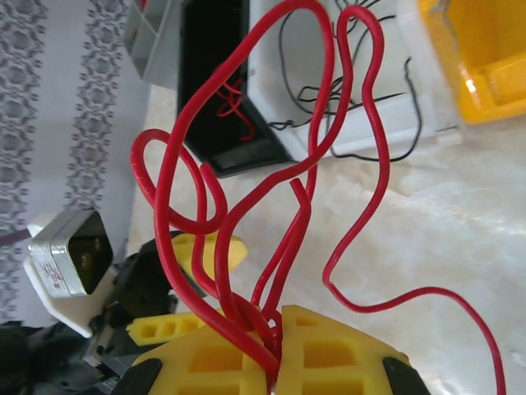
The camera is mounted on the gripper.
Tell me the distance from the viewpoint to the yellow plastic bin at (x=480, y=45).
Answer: 15.8 cm
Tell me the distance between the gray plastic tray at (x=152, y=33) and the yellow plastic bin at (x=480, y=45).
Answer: 40.9 cm
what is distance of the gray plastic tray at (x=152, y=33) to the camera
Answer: 43.7 cm
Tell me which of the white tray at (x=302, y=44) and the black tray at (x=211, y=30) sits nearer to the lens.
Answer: The white tray
